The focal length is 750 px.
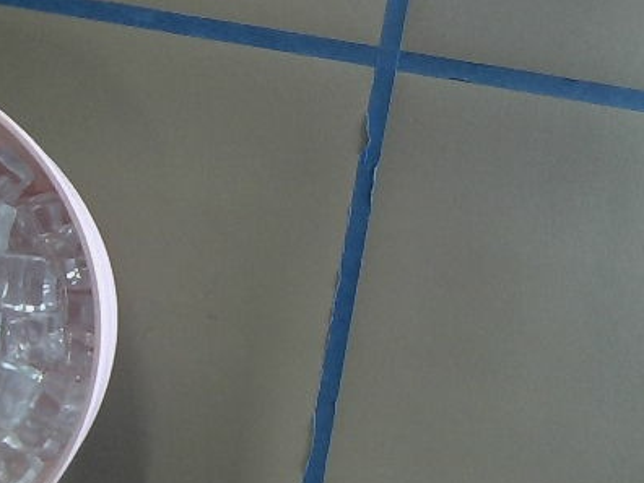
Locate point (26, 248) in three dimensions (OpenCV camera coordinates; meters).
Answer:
(-0.126, 0.003, 0.328)

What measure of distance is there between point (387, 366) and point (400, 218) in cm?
7.3

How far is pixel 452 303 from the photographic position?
1.191 ft

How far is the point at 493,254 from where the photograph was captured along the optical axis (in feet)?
1.190

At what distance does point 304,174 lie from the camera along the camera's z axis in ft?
1.214

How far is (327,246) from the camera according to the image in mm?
368

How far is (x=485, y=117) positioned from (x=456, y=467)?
6.74 inches

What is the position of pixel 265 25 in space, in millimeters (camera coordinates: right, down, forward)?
(-27, -105, 375)

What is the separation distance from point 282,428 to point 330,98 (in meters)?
0.163

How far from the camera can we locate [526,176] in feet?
1.192

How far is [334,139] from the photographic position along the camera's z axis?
0.370m

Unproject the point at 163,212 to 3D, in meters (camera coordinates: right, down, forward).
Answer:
(-0.077, -0.014, 0.373)

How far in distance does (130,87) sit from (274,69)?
71mm

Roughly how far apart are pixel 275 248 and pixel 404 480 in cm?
13.0

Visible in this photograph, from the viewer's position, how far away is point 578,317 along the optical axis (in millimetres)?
359

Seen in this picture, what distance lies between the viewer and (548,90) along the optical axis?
36.5cm

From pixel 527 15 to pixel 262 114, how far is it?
137 millimetres

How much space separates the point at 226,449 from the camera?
0.366 meters
